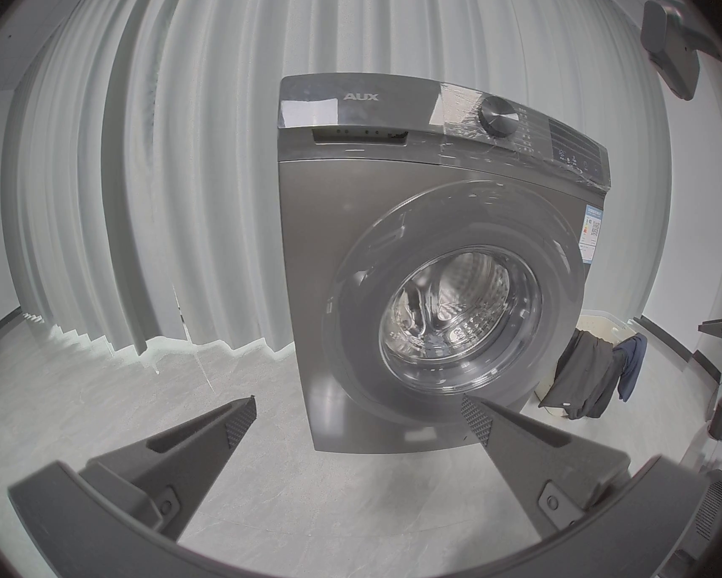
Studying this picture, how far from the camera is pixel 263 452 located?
525 millimetres

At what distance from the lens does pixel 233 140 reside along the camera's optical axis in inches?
25.19

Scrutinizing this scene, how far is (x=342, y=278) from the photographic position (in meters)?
0.290

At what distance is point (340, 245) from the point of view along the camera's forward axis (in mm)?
306

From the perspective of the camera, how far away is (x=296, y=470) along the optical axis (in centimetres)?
49.1

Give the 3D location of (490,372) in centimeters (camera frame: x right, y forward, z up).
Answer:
(27.5, 40.6, -17.5)

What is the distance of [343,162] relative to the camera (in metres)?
0.257

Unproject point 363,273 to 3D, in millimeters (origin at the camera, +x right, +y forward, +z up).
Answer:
(4, 294, 20)

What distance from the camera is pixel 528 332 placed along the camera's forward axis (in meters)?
0.364

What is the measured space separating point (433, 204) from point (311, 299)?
8.79 inches

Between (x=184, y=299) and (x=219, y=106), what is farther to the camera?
(x=184, y=299)

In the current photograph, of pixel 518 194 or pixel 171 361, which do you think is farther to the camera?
pixel 171 361

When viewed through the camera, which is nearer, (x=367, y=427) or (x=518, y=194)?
(x=518, y=194)

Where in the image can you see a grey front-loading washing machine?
(447, 261)

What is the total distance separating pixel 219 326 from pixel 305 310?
0.808 meters

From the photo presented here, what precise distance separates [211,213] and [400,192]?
2.549 feet

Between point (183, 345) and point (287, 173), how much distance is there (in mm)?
1116

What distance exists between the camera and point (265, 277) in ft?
2.628
